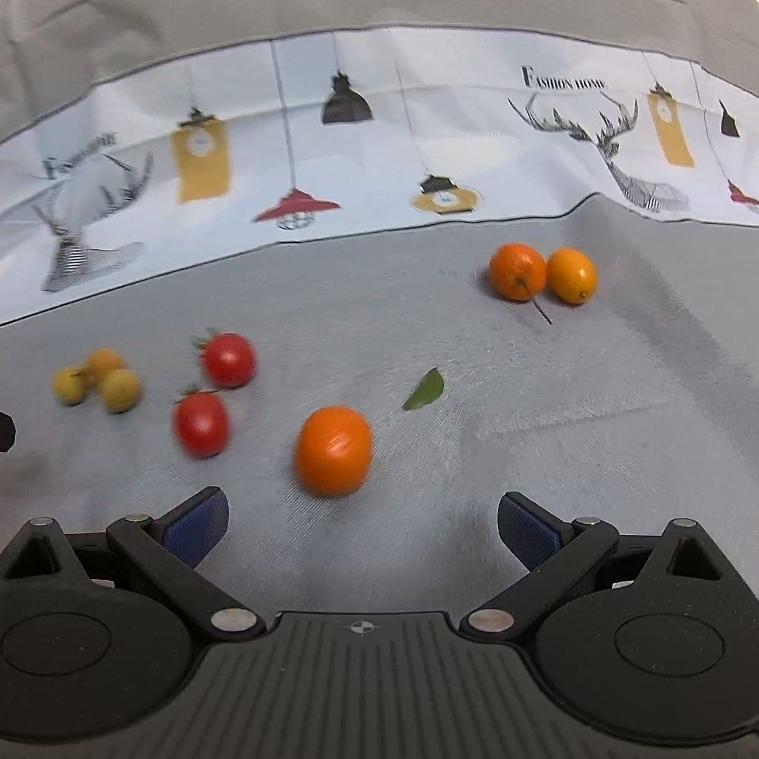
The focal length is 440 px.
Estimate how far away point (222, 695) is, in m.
0.04
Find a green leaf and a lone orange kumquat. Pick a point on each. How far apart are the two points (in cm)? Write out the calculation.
Green leaf: at (425, 389), depth ≈ 23.3 cm
Lone orange kumquat: at (333, 450), depth ≈ 18.1 cm
Difference across the image ≈ 5.2 cm
Depth difference = 23.3 − 18.1 = 5.2 cm
Total distance = √(difference across the image² + depth difference²) = √(5.2² + 5.2²) = 7.4 cm
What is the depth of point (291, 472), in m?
0.21
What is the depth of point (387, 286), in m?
0.30
